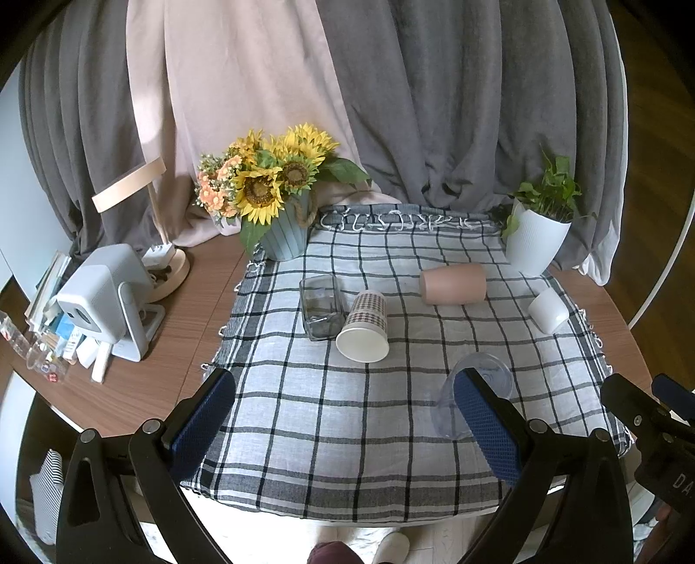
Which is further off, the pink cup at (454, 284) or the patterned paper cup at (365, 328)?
Farther: the pink cup

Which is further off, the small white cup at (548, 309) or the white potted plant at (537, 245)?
Farther: the white potted plant

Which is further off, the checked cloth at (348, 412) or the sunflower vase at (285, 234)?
Farther: the sunflower vase

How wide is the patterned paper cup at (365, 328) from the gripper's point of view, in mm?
I'd estimate 63 mm.

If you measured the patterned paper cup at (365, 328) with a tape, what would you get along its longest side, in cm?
10.5 cm, roughly.

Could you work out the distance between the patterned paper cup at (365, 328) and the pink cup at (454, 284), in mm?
I get 181 mm.

